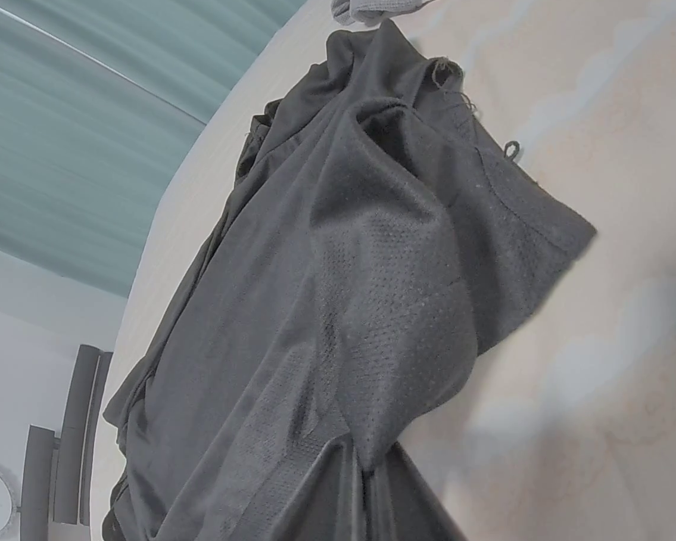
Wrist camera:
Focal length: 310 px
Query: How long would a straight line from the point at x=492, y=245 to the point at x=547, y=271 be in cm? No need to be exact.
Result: 2
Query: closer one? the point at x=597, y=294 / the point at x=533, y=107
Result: point at x=597, y=294
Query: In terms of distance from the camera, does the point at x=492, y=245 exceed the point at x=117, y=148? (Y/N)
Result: N
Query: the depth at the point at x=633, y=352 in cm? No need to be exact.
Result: 6
